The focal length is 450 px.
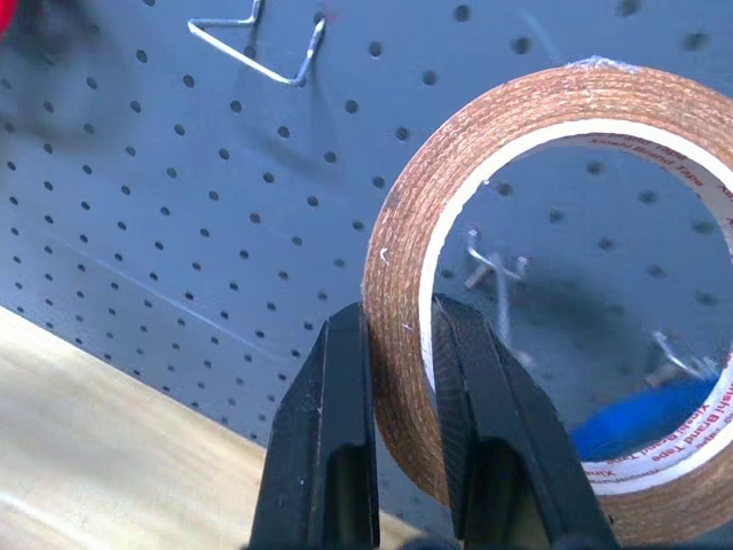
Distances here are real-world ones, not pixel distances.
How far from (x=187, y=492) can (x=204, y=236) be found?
189mm

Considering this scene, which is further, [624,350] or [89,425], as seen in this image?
[89,425]

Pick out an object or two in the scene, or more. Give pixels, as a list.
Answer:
- small metal hook [501, 273]

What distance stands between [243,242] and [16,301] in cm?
23.0

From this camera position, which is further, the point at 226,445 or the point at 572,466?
the point at 226,445

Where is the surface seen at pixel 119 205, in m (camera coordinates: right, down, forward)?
(-0.145, -0.042, 0.268)

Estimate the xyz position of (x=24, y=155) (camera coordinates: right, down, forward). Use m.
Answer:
(-0.202, -0.072, 0.267)

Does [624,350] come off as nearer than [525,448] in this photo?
No

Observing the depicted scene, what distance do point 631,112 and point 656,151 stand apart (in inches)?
0.43

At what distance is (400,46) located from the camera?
0.183 metres

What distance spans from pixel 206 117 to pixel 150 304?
0.153 m

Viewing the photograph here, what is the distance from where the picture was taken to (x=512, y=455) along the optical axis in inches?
2.41

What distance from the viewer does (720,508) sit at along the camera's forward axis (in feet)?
0.301

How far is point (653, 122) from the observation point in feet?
0.295

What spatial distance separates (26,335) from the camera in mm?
342

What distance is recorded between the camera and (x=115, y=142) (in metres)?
0.245

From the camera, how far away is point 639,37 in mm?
162

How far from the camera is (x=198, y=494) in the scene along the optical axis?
1.049 ft
